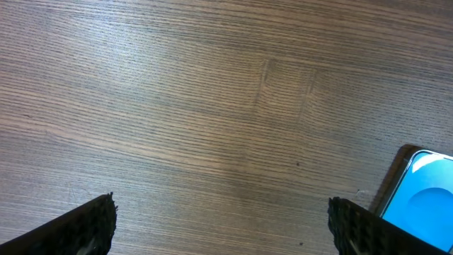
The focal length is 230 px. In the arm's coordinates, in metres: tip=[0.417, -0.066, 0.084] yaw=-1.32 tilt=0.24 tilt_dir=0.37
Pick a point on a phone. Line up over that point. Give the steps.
Phone: pixel (417, 208)
Going straight down, the gripper lands at: (229, 144)
Gap right in the picture ≈ 0.159 m
Gap up in the picture ≈ -0.051 m
Picture right, in the arm's axes = (cos(yaw), sin(yaw)) = (cos(-1.32), sin(-1.32)) = (0.248, -0.969)
Picture up, in the arm's axes = (-sin(yaw), cos(yaw)) = (0.969, 0.248)
Move = gap right × picture right + gap up × picture up = 0.159 × (0.248, -0.969) + (-0.051) × (0.969, 0.248) = (-0.010, -0.167) m
Goal = tip + move = (0.417, -0.066) + (-0.010, -0.167) = (0.407, -0.233) m
Length of the move = √((-0.010)² + (-0.167)²) = 0.167 m
Lined up to begin with (within 0.02 m)? 0.167 ≥ 0.02, so no
